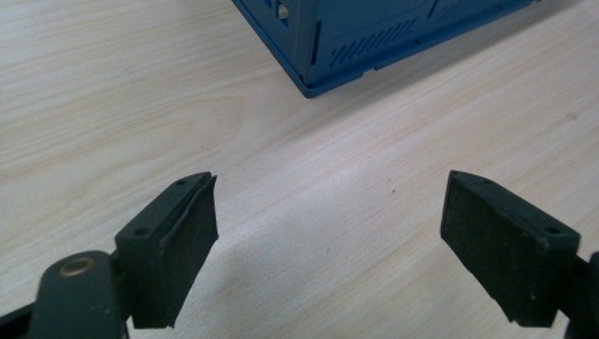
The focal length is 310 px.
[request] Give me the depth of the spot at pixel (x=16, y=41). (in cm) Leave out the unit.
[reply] 17.2
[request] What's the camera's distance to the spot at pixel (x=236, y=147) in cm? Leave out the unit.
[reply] 15.5
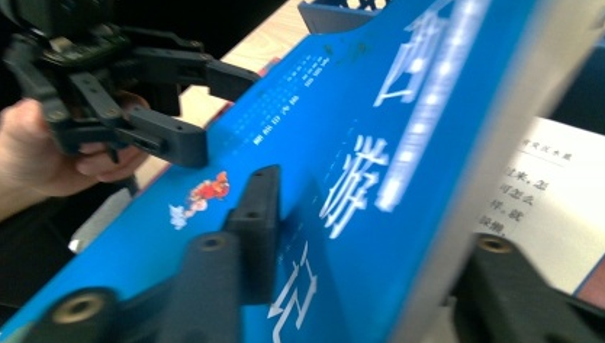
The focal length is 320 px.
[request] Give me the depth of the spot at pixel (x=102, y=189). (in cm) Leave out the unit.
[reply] 153.7
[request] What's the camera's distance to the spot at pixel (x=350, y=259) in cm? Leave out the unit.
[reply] 8.6
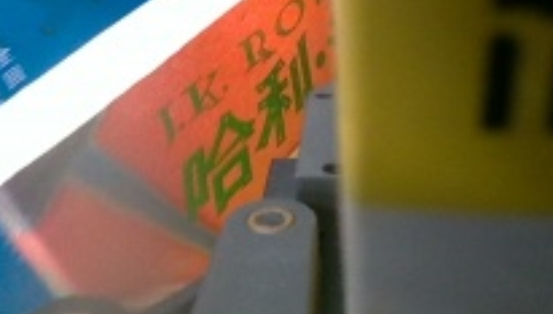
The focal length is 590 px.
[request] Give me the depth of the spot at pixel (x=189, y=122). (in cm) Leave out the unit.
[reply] 12.4
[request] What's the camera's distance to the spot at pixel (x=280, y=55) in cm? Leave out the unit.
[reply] 13.6
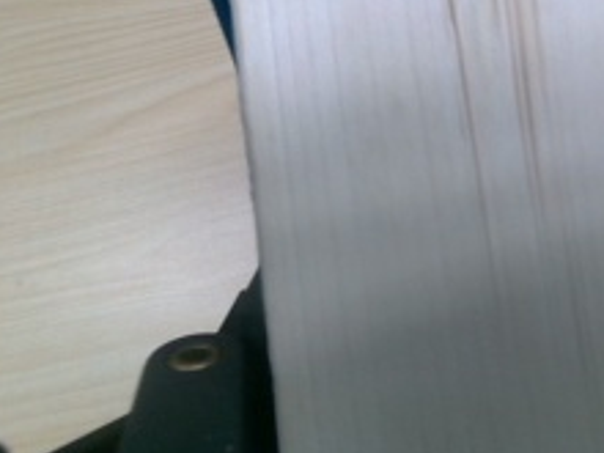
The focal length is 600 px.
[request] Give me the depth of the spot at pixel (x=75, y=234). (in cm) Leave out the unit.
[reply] 30.7
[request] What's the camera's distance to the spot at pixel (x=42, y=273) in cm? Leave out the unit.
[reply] 30.7
